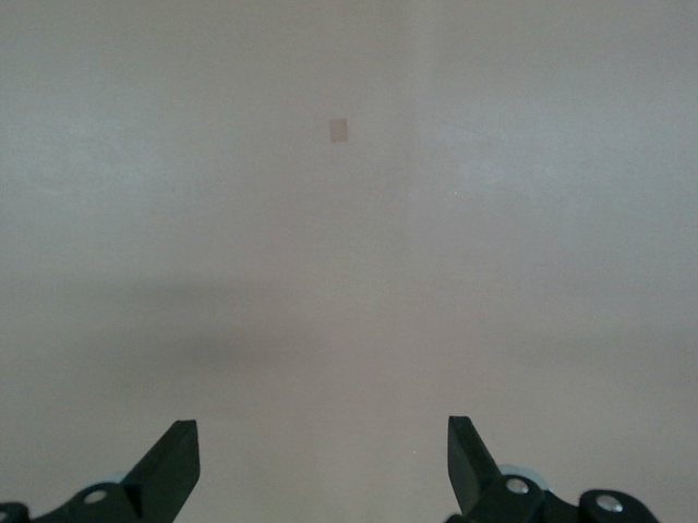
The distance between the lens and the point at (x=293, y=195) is twenty-two inches.
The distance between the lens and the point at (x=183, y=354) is twenty-four inches.
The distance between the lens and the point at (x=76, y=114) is twenty-two inches.
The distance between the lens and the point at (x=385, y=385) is twenty-four inches.
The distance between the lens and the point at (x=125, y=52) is twenty-one inches.
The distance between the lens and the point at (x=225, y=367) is twenty-four inches.
